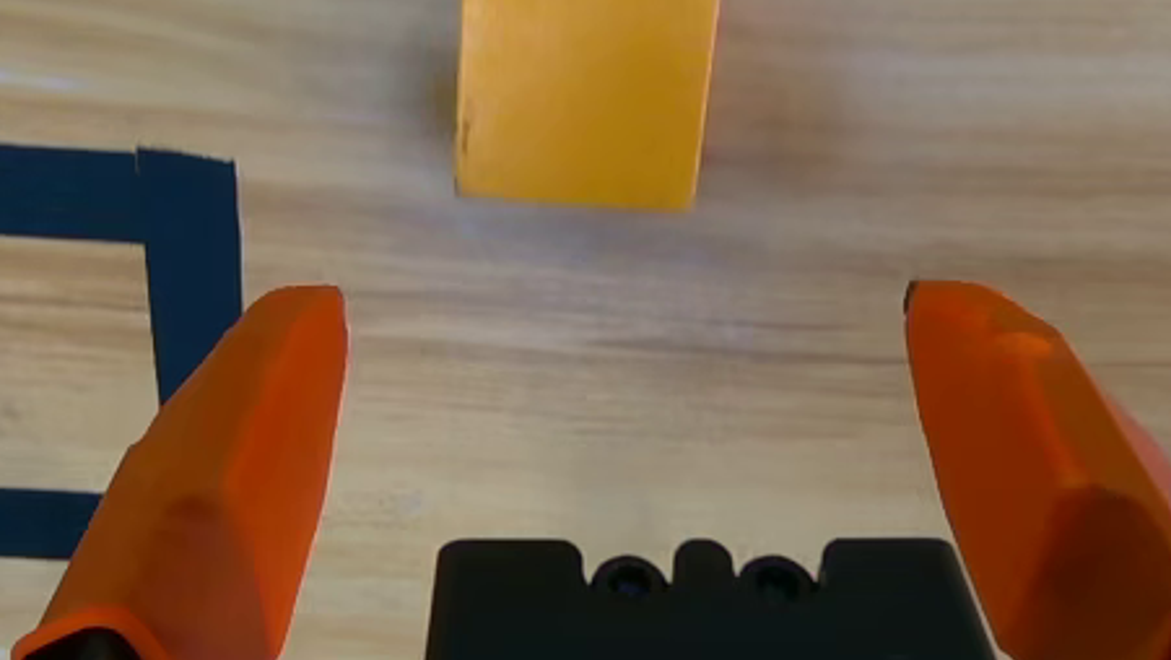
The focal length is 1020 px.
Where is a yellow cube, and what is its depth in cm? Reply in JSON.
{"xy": [582, 24], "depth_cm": 15.3}
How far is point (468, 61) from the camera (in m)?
0.155
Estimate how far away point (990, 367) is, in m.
0.123
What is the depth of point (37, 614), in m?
0.246
